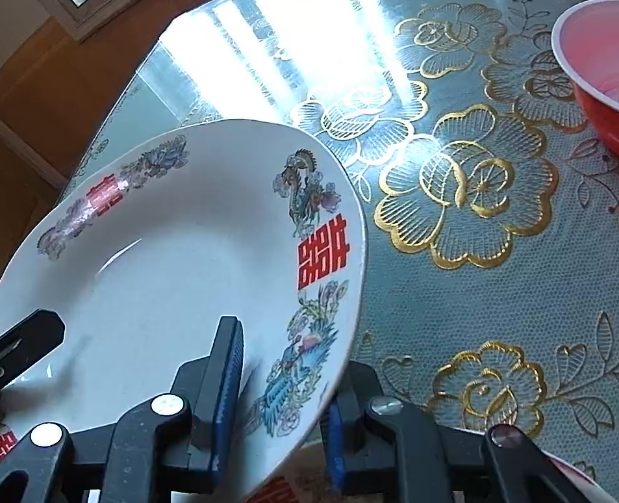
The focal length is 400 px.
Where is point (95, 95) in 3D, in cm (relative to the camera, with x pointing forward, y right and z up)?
(166.8, -105.7, 76.4)

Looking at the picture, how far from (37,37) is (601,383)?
84.02 inches

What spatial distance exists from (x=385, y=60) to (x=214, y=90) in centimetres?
19.9

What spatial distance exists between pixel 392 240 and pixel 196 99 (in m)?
0.308

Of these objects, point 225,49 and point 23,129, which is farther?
point 23,129

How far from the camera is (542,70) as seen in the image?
0.223 meters

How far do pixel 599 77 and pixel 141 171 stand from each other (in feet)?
0.894

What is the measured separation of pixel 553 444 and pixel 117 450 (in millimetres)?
157

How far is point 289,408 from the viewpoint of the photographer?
0.087 meters

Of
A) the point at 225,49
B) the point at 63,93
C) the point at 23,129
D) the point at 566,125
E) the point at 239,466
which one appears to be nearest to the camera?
the point at 239,466

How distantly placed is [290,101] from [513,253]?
22.7 centimetres

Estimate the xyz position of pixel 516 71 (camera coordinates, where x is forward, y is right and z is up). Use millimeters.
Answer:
(232, 148, 122)

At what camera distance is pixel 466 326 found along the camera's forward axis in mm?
172

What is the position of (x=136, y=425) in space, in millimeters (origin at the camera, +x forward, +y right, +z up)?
(68, -33, -35)

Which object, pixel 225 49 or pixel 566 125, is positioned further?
pixel 225 49

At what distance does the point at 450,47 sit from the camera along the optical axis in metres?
0.274

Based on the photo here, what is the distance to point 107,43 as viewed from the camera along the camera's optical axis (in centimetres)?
139.4

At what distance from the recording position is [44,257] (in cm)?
17.8

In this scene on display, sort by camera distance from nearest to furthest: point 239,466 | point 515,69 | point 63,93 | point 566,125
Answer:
1. point 239,466
2. point 566,125
3. point 515,69
4. point 63,93

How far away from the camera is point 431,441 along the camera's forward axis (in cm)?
6.8

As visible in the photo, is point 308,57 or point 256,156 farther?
point 308,57

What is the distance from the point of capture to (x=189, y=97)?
0.423 meters

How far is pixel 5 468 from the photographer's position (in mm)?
50
